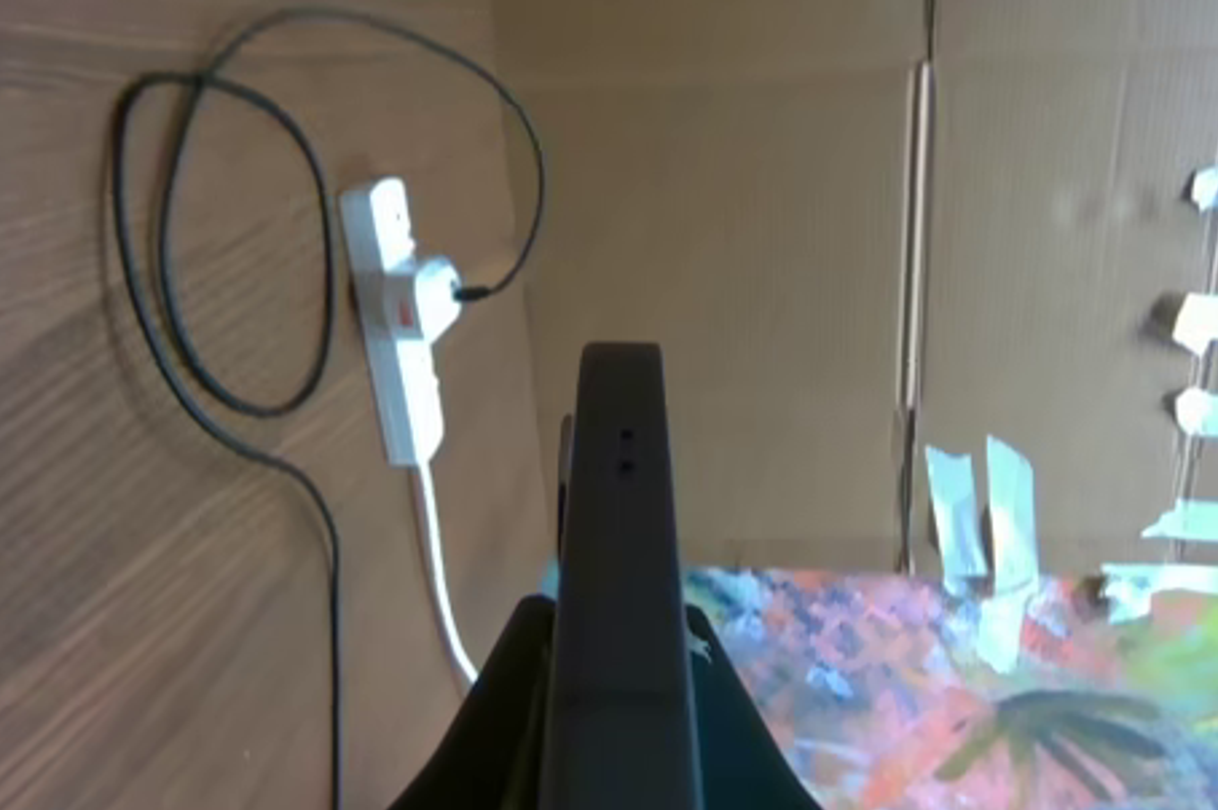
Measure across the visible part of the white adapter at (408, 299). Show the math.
True size ≈ 20.1 cm
Edges: (386, 181), (436, 444)
Size in pixels = √((436 - 386)² + (444 - 181)²) = 268 px
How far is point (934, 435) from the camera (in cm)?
101.3
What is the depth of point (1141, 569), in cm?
104.5
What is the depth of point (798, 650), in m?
1.15
